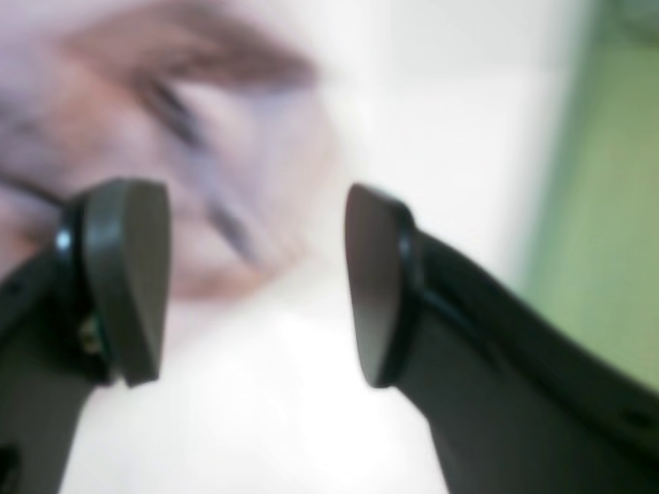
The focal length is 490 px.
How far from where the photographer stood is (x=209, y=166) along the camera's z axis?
184 millimetres

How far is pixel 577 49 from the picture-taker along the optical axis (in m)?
0.279

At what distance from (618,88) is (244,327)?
24.5cm

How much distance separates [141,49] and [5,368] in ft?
0.452

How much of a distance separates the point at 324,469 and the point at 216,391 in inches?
2.39

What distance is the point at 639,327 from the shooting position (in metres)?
0.302

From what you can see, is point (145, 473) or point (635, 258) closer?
point (145, 473)

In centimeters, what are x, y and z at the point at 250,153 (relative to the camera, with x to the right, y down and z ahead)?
(-3.3, -3.8, 19.4)

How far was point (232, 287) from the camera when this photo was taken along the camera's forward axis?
19.2 cm

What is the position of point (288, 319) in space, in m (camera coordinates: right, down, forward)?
(-0.018, 0.031, 0.205)

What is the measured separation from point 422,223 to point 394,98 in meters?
0.058

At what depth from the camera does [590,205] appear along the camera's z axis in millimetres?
283

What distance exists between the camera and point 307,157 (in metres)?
0.208

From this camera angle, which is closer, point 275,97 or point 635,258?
point 275,97

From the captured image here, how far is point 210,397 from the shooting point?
18.7cm

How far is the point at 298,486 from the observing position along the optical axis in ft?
0.667

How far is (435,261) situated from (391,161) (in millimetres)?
146

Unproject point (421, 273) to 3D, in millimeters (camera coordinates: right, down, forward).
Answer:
(15, 5, 86)

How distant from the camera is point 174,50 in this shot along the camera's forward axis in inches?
6.82

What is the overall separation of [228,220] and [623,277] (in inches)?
8.97

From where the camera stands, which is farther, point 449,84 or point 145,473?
point 449,84
